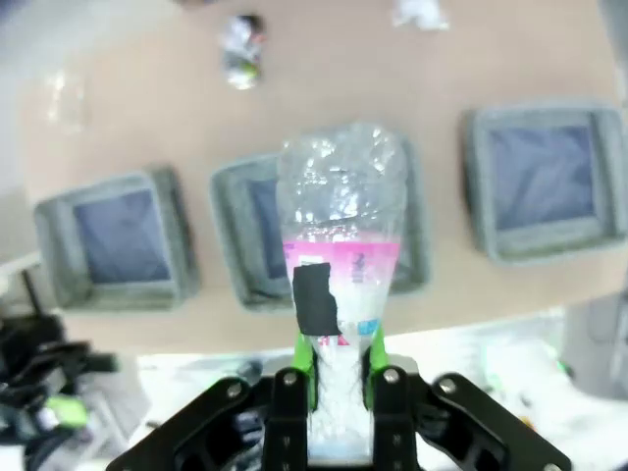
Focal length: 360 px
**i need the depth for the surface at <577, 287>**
Around 538 millimeters

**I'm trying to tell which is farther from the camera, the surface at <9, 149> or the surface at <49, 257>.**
The surface at <9, 149>

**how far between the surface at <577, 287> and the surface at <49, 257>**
Around 982 millimeters

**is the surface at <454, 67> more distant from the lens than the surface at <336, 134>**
Yes

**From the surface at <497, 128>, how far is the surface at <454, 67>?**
Around 114 millimeters

